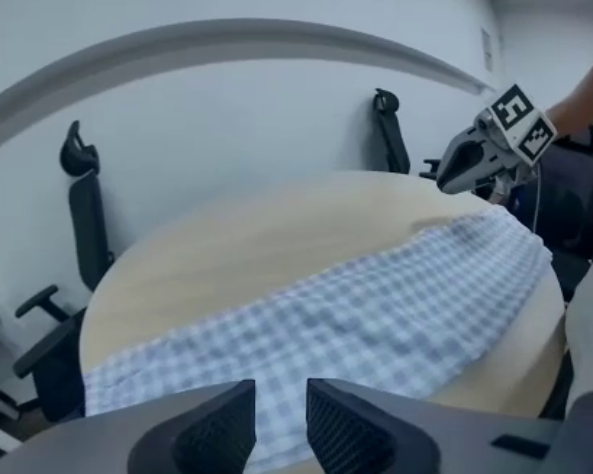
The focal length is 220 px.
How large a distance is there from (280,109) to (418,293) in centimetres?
120.5

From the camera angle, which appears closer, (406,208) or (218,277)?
(218,277)

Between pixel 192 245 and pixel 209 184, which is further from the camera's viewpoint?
pixel 209 184

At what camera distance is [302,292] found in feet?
0.830

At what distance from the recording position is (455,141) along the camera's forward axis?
32.5cm

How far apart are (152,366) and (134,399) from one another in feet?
0.126

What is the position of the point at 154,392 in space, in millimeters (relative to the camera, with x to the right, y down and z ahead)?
(-131, 139, 146)

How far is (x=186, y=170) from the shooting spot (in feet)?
3.225

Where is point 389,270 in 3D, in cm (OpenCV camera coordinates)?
(11.8, 4.0, 26.6)

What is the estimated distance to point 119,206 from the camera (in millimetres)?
854

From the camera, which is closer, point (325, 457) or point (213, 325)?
point (325, 457)

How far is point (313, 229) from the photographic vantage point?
43.7 cm

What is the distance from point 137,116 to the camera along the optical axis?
79.3cm

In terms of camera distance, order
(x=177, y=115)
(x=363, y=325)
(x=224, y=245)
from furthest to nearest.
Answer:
1. (x=177, y=115)
2. (x=224, y=245)
3. (x=363, y=325)

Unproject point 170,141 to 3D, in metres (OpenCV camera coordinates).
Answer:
(-0.570, -0.461, 0.906)

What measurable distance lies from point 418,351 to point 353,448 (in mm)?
144

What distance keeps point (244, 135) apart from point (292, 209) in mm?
745

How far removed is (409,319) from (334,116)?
1.404 meters

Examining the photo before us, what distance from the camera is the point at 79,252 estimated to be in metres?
0.680

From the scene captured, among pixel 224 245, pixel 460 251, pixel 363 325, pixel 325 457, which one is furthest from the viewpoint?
pixel 224 245

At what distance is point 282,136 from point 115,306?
114.6cm

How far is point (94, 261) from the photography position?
0.544 meters

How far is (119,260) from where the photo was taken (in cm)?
46.6
